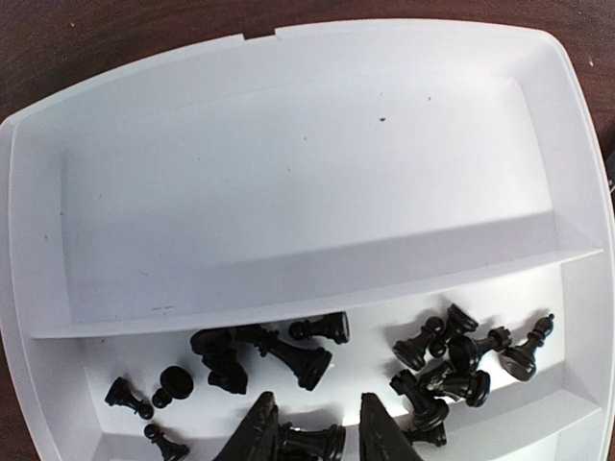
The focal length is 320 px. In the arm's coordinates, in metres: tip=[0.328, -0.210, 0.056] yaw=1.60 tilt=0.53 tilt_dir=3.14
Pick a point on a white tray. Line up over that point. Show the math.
White tray: at (387, 172)
Going straight down, the gripper lands at: (318, 383)
Error right in the image ~ 0.031 m
Error up in the image ~ 0.087 m
Image right, in the arm's axes = (cos(yaw), sin(yaw)) = (cos(1.60), sin(1.60)) = (-0.029, 1.000)
Image up, in the arm's axes = (-sin(yaw), cos(yaw)) = (-1.000, -0.029)
Move = error right * image right + error up * image up = 0.031 * (-0.029, 1.000) + 0.087 * (-1.000, -0.029) = (-0.088, 0.028) m
Target = tip + move = (0.328, -0.210) + (-0.088, 0.028) = (0.240, -0.182) m
Distance to move = sqrt((-0.088)**2 + 0.028**2) = 0.092 m
Lined up before moving (within 0.02 m)? 0.092 >= 0.02, so no
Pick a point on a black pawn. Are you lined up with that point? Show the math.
Black pawn: at (517, 360)
Going straight down, the gripper lands at: (318, 383)
Error right in the image ~ 0.090 m
Error up in the image ~ 0.001 m
Image right, in the arm's axes = (cos(yaw), sin(yaw)) = (cos(1.60), sin(1.60)) = (-0.029, 1.000)
Image up, in the arm's axes = (-sin(yaw), cos(yaw)) = (-1.000, -0.029)
Move = error right * image right + error up * image up = 0.090 * (-0.029, 1.000) + 0.001 * (-1.000, -0.029) = (-0.004, 0.090) m
Target = tip + move = (0.328, -0.210) + (-0.004, 0.090) = (0.324, -0.120) m
Distance to move = sqrt((-0.004)**2 + 0.090**2) = 0.090 m
Lined up (within 0.02 m)? 0.090 >= 0.02, so no
